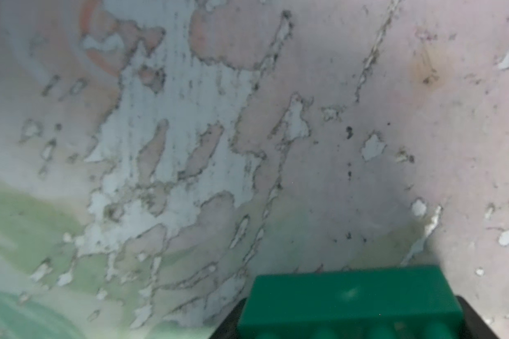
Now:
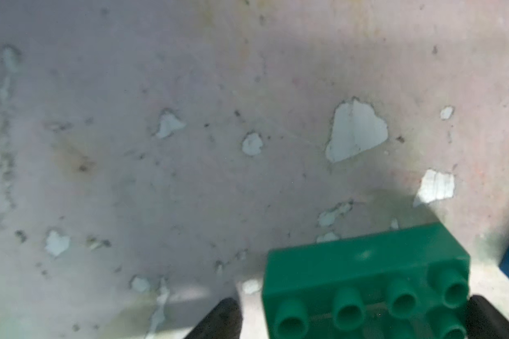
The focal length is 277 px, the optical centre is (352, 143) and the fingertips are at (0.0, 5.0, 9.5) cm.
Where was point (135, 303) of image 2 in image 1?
[405, 226]
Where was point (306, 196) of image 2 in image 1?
out of view
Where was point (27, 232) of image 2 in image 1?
[355, 130]
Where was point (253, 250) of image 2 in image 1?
out of view
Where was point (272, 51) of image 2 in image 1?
out of view
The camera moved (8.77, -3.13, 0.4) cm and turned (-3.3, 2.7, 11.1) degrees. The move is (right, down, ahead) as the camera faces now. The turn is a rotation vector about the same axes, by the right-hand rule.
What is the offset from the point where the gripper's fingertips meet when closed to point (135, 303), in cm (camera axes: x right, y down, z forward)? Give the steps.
In image 1: (405, 226)
Lens distortion: small
Without the rotation = (405, 226) rotated by (3.3, -2.7, -11.1) degrees = (404, 198)
Parallax in x = 404 - 135 = 269 px
Pixels from centre = 404 - 352 = 52 px
Depth = (focal length * move right - pixels from centre * move ahead) / parallax = (277 * 8.77 - 52 * 0.4) / 269 = (2429.29 - 20.8) / 269 = 2408.49 / 269 = 9.0 cm
Right of the camera ~ -7.0 cm
Down from the camera ~ 4.8 cm
From the fingertips = (right, down, depth) - fingertips = (-7.0, 4.8, 9.0) - (0.0, 5.0, 9.5) = (-7.0, -0.2, -0.5) cm
Is that point where the fingertips would close? no
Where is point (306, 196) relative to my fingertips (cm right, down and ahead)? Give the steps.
In image 1: out of view, so can't triangulate
Depth by eye ~ 8.9 cm
Right of the camera = (x - centre x) * depth / focal length = (306 - 352) * 8.9 / 277 = -1.5 cm
Down from the camera = (y - centre y) * depth / focal length = (196 - 143) * 8.9 / 277 = 1.7 cm
From the fingertips = (right, down, depth) - fingertips = (-1.5, 1.7, 8.9) - (0.0, 5.0, 9.5) = (-1.5, -3.3, -0.6) cm
Is that point where the fingertips would close? no
